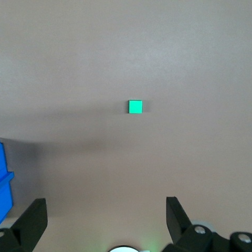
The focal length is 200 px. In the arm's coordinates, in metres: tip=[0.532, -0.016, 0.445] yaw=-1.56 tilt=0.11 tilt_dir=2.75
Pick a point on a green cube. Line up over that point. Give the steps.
Green cube: pixel (135, 107)
Going straight down, the gripper lands at: (121, 114)
Offset right in the image ≈ 0.040 m
Offset up in the image ≈ 0.026 m
Image right, in the arm's axes = (cos(yaw), sin(yaw)) = (cos(-1.56), sin(-1.56)) = (0.011, -1.000)
Image up, in the arm's axes = (-sin(yaw), cos(yaw)) = (1.000, 0.011)
Move = offset right × image right + offset up × image up = 0.040 × (0.011, -1.000) + 0.026 × (1.000, 0.011) = (0.026, -0.040) m
New position = tip + move = (0.532, -0.016) + (0.026, -0.040) = (0.558, -0.056) m
Distance to move = √(0.026² + (-0.040)²) = 0.048 m
Already lined up (within 0.02 m)? 0.048 ≥ 0.02, so no
